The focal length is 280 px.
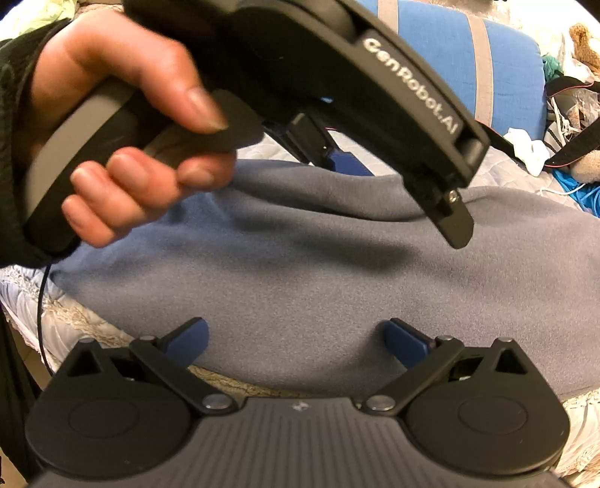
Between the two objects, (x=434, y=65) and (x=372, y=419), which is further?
(x=434, y=65)

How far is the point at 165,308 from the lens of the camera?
0.452 feet

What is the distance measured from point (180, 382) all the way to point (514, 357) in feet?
0.333

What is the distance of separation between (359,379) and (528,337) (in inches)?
3.85

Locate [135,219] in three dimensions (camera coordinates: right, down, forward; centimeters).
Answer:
(-6.1, -1.3, 9.2)

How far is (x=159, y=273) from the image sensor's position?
0.519ft

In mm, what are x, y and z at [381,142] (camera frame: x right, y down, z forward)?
(28, -38, 86)

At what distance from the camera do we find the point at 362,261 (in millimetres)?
152

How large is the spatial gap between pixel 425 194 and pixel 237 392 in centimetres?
11.6

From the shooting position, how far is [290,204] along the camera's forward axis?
0.646 feet

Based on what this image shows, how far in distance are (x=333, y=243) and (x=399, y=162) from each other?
0.075m

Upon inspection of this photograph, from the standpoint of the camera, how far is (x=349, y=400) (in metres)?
0.058

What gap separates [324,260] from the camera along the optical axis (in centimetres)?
15.5

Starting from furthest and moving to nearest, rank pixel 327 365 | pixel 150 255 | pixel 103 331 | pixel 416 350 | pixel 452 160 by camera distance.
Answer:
pixel 150 255, pixel 103 331, pixel 327 365, pixel 416 350, pixel 452 160

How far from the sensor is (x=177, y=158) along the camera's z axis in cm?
9.1

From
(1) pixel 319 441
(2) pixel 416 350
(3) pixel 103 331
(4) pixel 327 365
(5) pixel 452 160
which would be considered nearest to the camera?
(1) pixel 319 441

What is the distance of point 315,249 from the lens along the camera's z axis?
159 millimetres

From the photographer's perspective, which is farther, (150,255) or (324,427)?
(150,255)

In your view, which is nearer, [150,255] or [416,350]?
[416,350]

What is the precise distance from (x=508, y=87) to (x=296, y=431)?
26.68 inches

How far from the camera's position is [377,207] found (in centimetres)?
18.2

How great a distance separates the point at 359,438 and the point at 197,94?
9.7cm

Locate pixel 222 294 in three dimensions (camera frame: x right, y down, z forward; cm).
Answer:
(-4.0, 2.1, 14.4)
